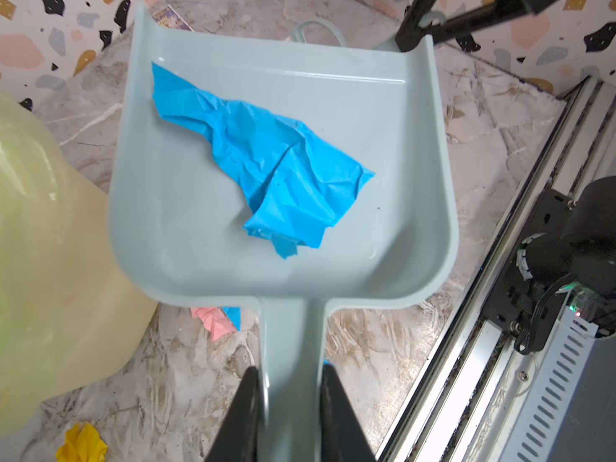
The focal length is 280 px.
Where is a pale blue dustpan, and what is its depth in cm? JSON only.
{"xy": [194, 202], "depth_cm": 11.8}
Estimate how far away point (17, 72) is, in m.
0.47
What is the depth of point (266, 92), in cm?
13.0
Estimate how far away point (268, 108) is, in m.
0.13
